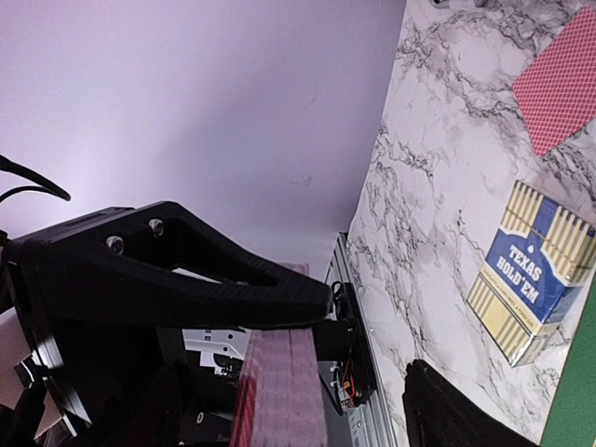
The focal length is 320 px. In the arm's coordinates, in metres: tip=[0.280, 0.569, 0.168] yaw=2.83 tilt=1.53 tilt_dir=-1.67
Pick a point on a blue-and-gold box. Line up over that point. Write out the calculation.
Blue-and-gold box: pixel (538, 261)
Spot straight below the gripper: (293, 383)
Error right in the picture ≈ 0.023 m
Error up in the picture ≈ 0.050 m
Picture right, in the arm's axes = (cos(yaw), sin(yaw)) = (cos(2.83), sin(2.83)) = (-0.952, 0.307)
Picture up, in the arm's axes = (-sin(yaw), cos(yaw)) = (-0.307, -0.952)
Move = error right * picture right + error up * picture up = 0.023 * (-0.952, 0.307) + 0.050 * (-0.307, -0.952) = (-0.037, -0.041) m
Goal = tip + move = (0.280, 0.569) + (-0.037, -0.041) = (0.243, 0.528) m
Distance to move = sqrt((-0.037)^2 + (-0.041)^2) = 0.055 m
Lined up before the move (within 0.02 m)? 0.055 >= 0.02, so no
